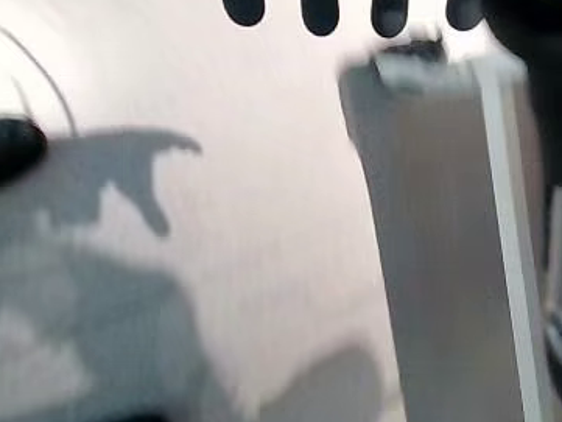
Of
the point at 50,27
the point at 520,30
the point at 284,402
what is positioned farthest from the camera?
the point at 284,402

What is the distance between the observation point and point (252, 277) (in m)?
0.669

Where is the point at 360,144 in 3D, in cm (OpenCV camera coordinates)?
(11.4, -9.8, 69.3)

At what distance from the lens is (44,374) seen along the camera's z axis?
1.997 feet

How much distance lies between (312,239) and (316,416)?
0.258m

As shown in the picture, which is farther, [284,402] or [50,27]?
[284,402]

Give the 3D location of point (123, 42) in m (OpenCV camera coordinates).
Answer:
(-0.173, -0.191, 0.587)

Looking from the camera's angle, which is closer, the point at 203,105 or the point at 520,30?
the point at 520,30

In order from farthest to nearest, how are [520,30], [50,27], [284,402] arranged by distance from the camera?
[284,402]
[50,27]
[520,30]

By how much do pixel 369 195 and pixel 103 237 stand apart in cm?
34.0

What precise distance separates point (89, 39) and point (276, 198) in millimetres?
279

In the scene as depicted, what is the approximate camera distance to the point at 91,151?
1.954 feet

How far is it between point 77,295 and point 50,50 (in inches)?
10.60

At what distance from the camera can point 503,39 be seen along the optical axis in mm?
63

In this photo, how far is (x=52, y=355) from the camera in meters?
0.610

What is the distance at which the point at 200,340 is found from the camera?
65.9 centimetres

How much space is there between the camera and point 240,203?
2.151 ft

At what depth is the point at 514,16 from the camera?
0.059 metres

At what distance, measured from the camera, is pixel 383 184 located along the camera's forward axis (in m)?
0.696

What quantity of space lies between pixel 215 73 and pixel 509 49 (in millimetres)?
592

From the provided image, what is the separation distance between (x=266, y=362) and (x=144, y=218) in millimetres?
251

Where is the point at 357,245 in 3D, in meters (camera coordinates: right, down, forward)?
(0.112, 0.050, 0.711)

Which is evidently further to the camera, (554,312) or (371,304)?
(371,304)
